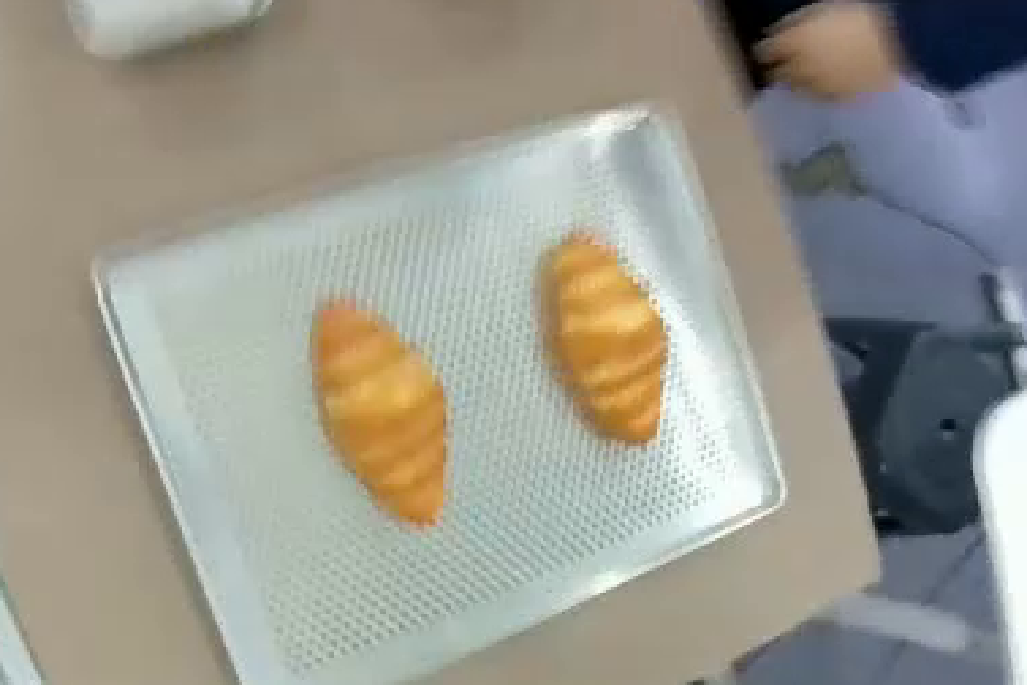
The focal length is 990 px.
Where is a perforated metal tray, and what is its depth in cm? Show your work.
Pixel: (338, 604)
Endpoints: (376, 180), (532, 624)
Size in the image = √((532 − 376)² + (624 − 180)²) = 471 px
Physical size ≈ 30.3 cm
Depth = focal length × physical size ÷ size in the image = 990 × 30.3 ÷ 471 = 63.7 cm
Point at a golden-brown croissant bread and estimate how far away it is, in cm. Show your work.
Pixel: (381, 395)
Endpoints: (364, 313), (406, 521)
Size in the image = √((406 − 364)² + (521 − 313)²) = 212 px
Physical size ≈ 12.6 cm
Depth = focal length × physical size ÷ size in the image = 990 × 12.6 ÷ 212 = 58.8 cm
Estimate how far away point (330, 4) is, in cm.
58.7
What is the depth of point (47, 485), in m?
0.545
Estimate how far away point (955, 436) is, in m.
1.366
